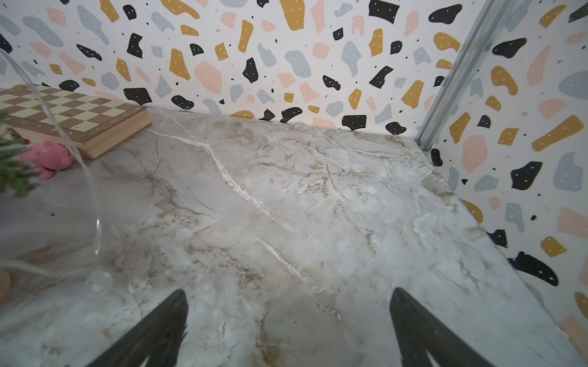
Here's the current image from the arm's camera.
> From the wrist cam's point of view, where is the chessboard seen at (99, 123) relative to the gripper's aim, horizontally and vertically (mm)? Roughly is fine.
left 292 millimeters and up 24 millimeters
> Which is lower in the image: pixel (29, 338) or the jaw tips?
pixel (29, 338)
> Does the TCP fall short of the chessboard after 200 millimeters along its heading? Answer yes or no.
yes
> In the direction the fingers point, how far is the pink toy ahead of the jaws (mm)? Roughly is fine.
182 millimeters
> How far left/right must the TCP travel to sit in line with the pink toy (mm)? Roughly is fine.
left 305 millimeters
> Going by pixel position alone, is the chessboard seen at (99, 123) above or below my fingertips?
above
